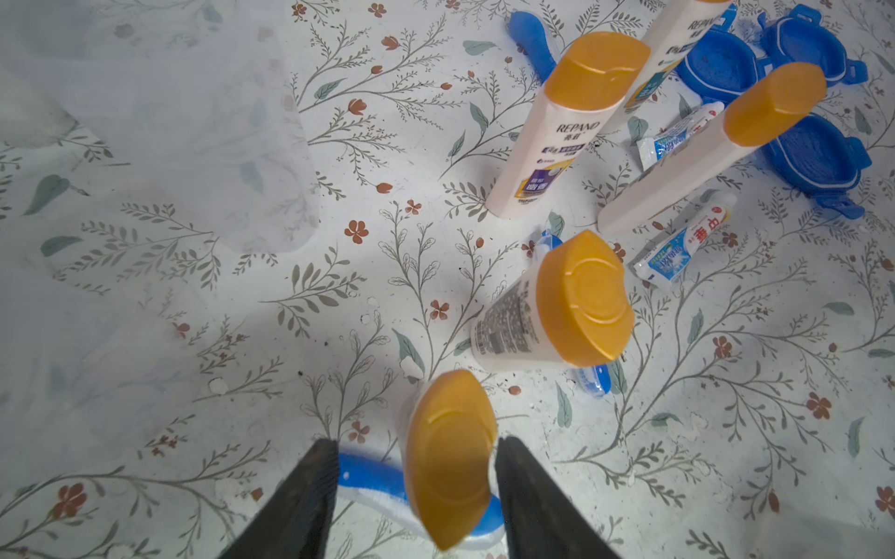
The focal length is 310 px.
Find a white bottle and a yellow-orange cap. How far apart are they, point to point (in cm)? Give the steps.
White bottle: at (598, 68), depth ≈ 13.0 cm
Yellow-orange cap: at (778, 101), depth ≈ 13.5 cm
Difference in the image plane ≈ 8.2 cm
Depth difference = 13.5 - 13.0 = 0.5 cm
Straight-line distance = sqrt(difference in the image plane^2 + depth difference^2) = sqrt(8.2^2 + 0.5^2) = 8.2 cm
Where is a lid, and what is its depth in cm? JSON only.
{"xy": [585, 311], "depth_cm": 9.6}
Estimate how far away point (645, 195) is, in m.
0.20
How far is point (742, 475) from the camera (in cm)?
19.5
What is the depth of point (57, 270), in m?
0.20
